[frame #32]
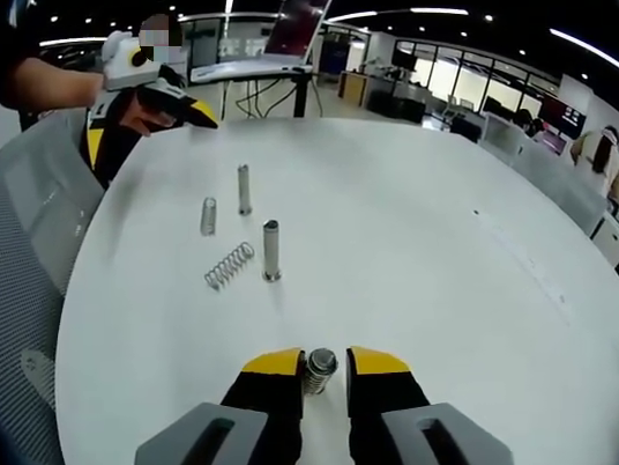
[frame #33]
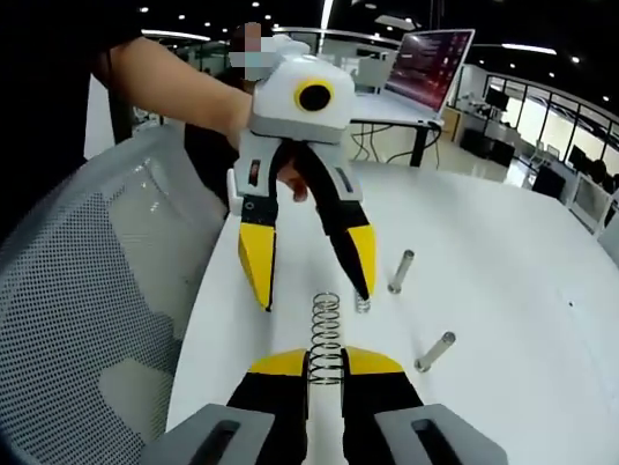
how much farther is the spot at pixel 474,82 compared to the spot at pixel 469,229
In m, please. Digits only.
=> 3.708
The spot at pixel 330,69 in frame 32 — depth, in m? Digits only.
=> 5.049
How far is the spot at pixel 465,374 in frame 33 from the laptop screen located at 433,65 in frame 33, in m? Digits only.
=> 0.607
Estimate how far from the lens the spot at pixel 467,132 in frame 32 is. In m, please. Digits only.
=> 3.480
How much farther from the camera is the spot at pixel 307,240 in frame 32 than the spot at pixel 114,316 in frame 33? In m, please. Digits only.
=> 0.095
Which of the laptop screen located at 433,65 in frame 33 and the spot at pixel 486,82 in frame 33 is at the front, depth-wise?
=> laptop screen located at 433,65 in frame 33
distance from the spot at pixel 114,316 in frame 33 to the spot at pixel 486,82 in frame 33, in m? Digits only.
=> 6.936
